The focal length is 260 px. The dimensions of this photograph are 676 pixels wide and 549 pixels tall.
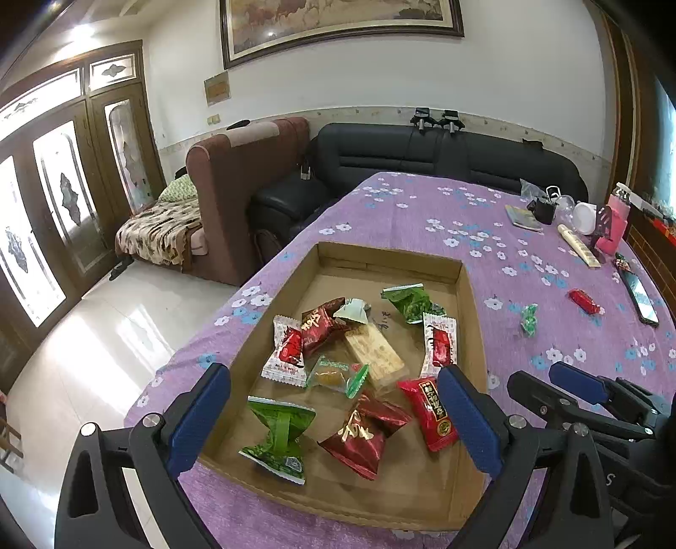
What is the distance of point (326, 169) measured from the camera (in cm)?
156.4

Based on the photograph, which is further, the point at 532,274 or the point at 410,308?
the point at 532,274

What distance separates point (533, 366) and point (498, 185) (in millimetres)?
1417

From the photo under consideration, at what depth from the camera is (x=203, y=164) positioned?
3.435 ft

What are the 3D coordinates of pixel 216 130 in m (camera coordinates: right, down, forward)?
(-1.144, -1.569, 1.980)

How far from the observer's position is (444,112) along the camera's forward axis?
1235 mm

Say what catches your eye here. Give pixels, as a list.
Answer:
- phone (642,297)

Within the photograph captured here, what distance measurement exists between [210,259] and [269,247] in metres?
0.390

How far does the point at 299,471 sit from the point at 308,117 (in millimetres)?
2111

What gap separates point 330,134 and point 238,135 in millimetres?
645

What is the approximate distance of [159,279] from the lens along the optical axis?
1.783 metres

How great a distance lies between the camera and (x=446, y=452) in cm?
16.7

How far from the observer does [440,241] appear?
41.9cm

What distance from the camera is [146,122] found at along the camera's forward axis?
1.971m

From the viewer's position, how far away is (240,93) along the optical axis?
5.478 feet

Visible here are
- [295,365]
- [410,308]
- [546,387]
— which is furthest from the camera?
[410,308]

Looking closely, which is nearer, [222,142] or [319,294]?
[319,294]

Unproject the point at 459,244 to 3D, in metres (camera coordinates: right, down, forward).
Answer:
(0.218, -0.080, 0.407)
